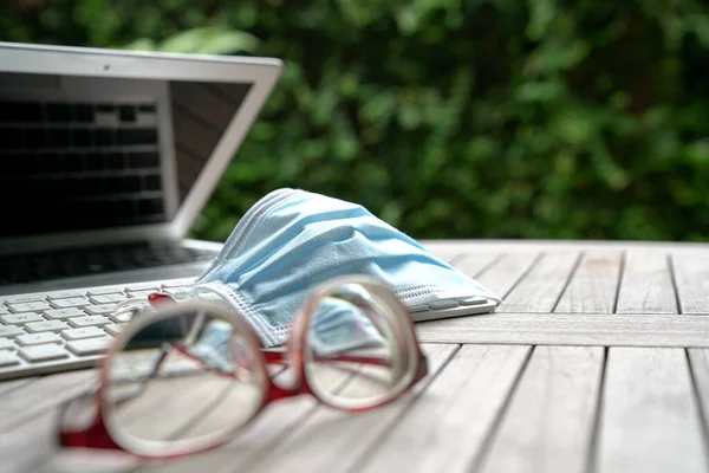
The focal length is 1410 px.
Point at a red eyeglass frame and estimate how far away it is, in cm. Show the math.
Location: (265, 358)
Opposite edges: (59, 426), (414, 326)
Size in the image = sqrt((414 - 59)^2 + (426 - 326)^2) = 369 px
Real size: about 13.2 cm
Distance from the camera = focal length * real size / size in the image = 1410 * 13.2 / 369 = 50.4 cm
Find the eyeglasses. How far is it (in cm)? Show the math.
Location: (236, 376)
Opposite edges: (63, 412), (414, 330)
Size in the image = sqrt((414 - 63)^2 + (412 - 330)^2) = 360 px
Real size: about 12.7 cm
Distance from the camera = focal length * real size / size in the image = 1410 * 12.7 / 360 = 49.7 cm
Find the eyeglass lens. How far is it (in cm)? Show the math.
Location: (182, 383)
Opposite edges: (106, 416), (254, 352)
Size in the image = sqrt((254 - 106)^2 + (416 - 352)^2) = 161 px
Real size: about 5.6 cm
Distance from the camera = focal length * real size / size in the image = 1410 * 5.6 / 161 = 49.0 cm
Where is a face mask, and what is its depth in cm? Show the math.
Location: (316, 258)
Opposite edges: (214, 260), (495, 296)
Size in the image = sqrt((495 - 214)^2 + (296 - 260)^2) = 283 px
Real size: about 13.4 cm
Distance from the camera = focal length * real size / size in the image = 1410 * 13.4 / 283 = 66.8 cm
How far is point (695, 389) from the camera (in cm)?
54.3
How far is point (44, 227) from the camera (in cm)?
90.4
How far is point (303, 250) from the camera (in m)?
0.657
